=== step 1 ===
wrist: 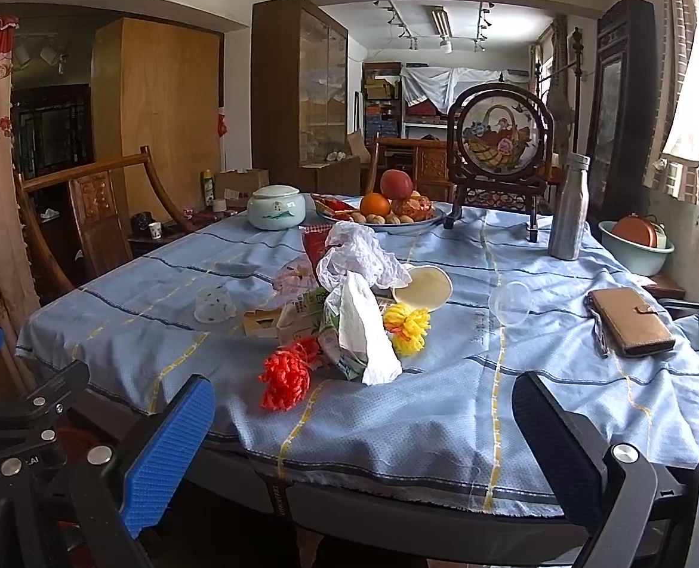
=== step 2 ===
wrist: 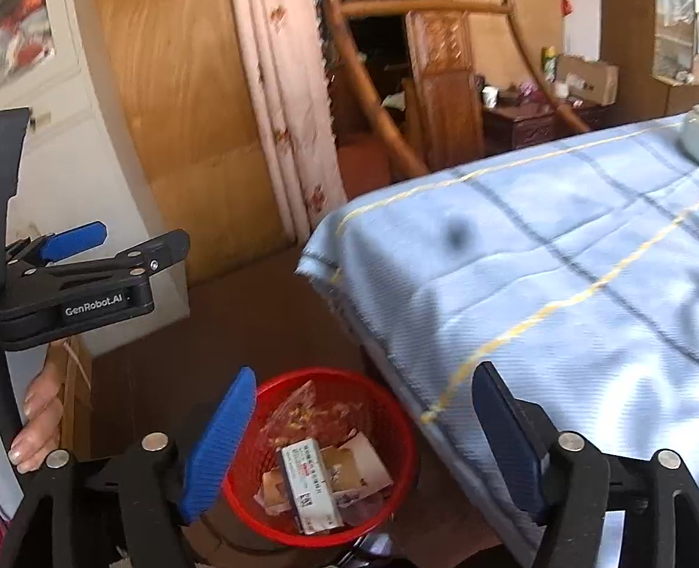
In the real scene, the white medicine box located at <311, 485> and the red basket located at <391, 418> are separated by 11.5 centimeters, point to point.
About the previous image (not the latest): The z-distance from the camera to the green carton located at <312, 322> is 34.7 centimeters.
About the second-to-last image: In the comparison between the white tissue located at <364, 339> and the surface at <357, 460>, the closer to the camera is the surface at <357, 460>.
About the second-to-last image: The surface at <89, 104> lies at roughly 305.6 centimeters from the camera.
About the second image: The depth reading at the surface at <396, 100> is 269.7 centimeters.
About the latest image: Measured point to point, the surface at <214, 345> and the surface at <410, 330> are 117.9 centimeters apart.
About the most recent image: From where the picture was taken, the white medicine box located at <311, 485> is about 33.1 centimeters away.
